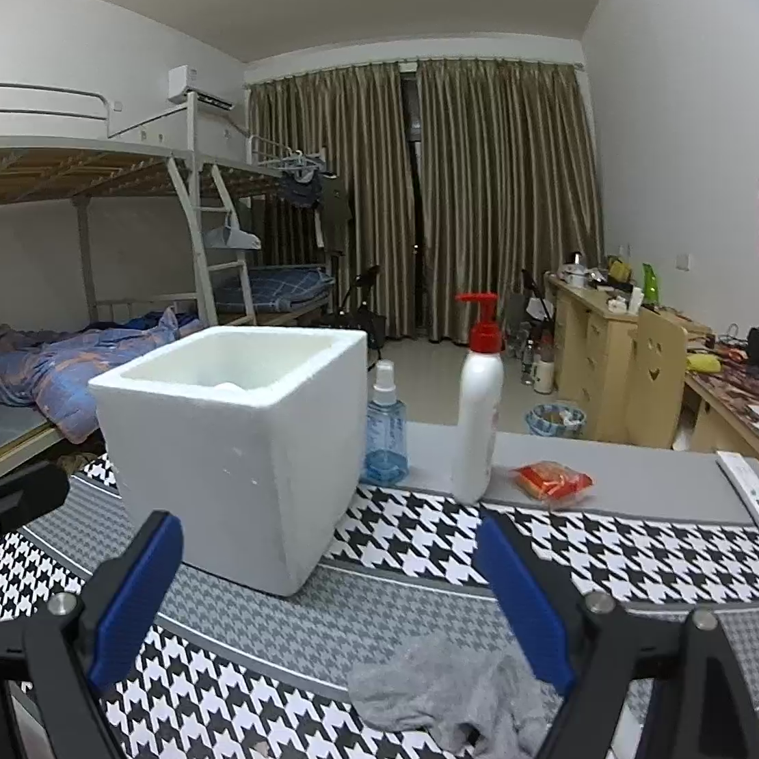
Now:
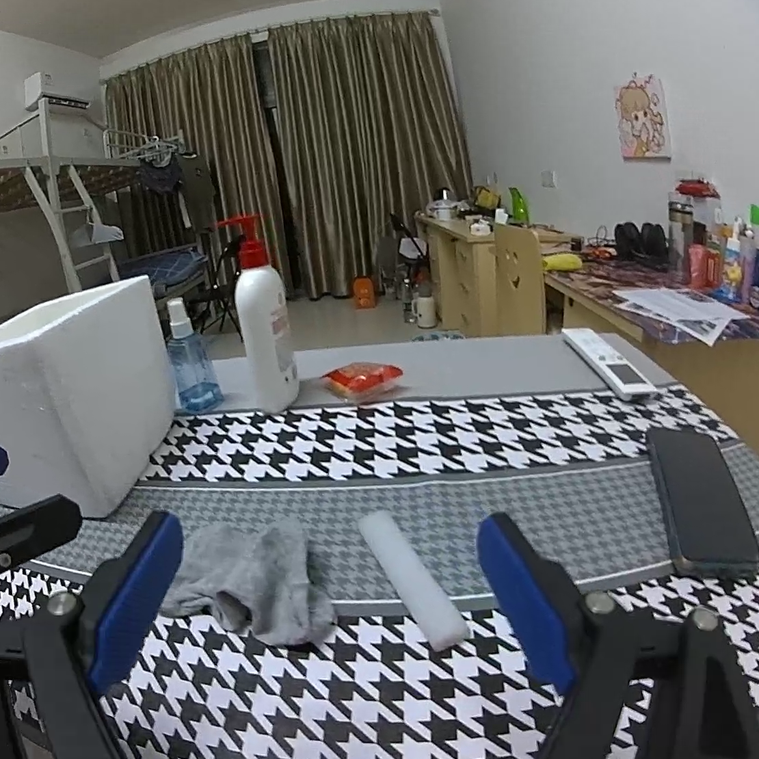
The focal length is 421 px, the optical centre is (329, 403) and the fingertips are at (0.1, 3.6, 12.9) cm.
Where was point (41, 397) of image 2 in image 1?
[258, 470]
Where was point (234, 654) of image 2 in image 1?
out of view
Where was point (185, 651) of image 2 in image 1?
out of view
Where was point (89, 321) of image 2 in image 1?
[316, 387]
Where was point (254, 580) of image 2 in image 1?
[491, 710]
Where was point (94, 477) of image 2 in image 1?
[291, 556]
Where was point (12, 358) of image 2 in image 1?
[229, 418]
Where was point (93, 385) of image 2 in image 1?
[310, 456]
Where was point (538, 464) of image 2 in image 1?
[703, 600]
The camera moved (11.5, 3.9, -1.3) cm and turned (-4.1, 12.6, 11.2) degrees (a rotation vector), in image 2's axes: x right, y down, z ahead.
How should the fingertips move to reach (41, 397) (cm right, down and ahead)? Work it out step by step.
In image 1: (258, 470)
Lens distortion: too large to triangulate
Estimated depth ~ 24.2 cm
Right of the camera ~ -20.0 cm
Down from the camera ~ -0.4 cm
From the fingertips = (right, down, depth) - fingertips = (-20.0, -0.4, 24.2) - (0.1, 3.6, 12.9) = (-20.1, -4.0, 11.3) cm
Between the fingers? no
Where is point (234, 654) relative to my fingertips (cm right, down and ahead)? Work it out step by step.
In image 1: out of view, so can't triangulate
Estimated depth ~ 19.0 cm
Right of the camera ~ -5.0 cm
Down from the camera ~ 13.3 cm
From the fingertips = (right, down, depth) - fingertips = (-5.0, 13.3, 19.0) - (0.1, 3.6, 12.9) = (-5.1, 9.7, 6.1) cm
Between the fingers? no
